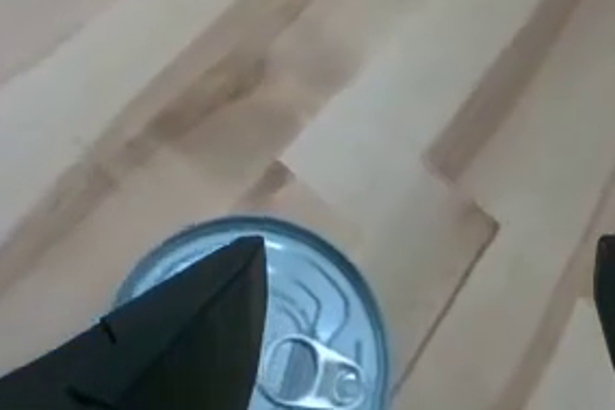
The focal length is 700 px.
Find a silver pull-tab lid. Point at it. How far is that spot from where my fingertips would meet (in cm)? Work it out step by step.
Where the fingertips would meet: at (439, 262), depth ≈ 11.0 cm
Silver pull-tab lid: at (308, 378), depth ≈ 20.9 cm
Forward = object depth - fingertip depth = 20.9 - 11.0 = 9.9 cm
Right of the fingertips ≈ -3.0 cm
Down from the fingertips ≈ 5.2 cm
Distance = √(forward² + right² + down²) = √(9.9² + (-3.0)² + 5.2²) = 11.6 cm
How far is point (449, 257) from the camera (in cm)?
27.9
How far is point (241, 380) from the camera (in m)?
0.092
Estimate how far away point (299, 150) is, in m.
0.277
